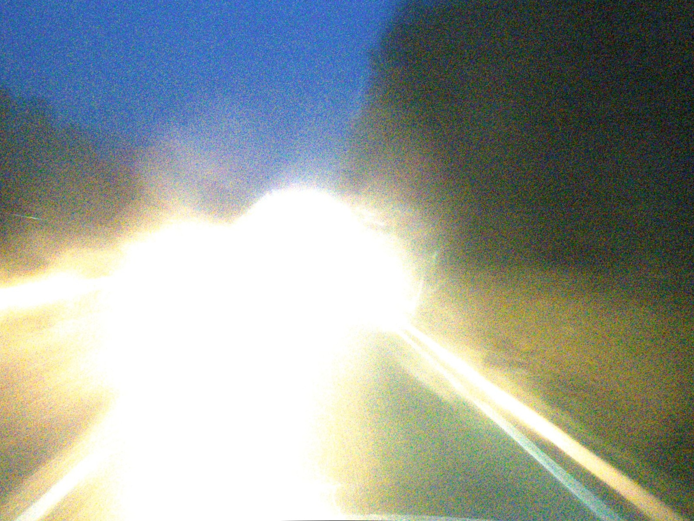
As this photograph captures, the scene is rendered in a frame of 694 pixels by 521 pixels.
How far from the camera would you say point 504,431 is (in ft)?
21.4

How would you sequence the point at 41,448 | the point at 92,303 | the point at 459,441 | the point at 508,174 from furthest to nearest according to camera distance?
the point at 508,174 > the point at 92,303 > the point at 459,441 > the point at 41,448

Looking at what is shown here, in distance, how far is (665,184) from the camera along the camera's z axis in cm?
1236

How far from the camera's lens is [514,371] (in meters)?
9.09

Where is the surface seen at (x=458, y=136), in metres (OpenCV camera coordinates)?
(4.43, -4.72, 27.93)

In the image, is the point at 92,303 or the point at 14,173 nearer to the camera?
the point at 92,303

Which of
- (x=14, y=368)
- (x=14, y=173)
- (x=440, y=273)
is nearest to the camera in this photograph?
(x=14, y=368)

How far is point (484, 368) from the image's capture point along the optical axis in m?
9.35

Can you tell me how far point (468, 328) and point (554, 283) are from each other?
7.73 feet

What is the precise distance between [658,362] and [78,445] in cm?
640

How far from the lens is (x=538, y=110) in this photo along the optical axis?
21.6 meters

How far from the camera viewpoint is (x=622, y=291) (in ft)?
39.9

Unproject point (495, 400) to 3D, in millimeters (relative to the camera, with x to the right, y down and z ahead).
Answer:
(1606, 1445, 7614)

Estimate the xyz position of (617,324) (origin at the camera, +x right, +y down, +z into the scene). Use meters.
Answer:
(4.02, 0.90, 10.49)

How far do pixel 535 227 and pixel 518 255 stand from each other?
0.94 meters

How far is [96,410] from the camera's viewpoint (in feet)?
21.9

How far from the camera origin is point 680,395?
23.5 ft

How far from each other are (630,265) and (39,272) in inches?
1408

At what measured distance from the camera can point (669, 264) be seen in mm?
11788

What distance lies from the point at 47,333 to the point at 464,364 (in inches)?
323

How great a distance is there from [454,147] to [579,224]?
58.2ft

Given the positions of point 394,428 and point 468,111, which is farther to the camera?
point 468,111

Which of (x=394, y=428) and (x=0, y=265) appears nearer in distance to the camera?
(x=394, y=428)
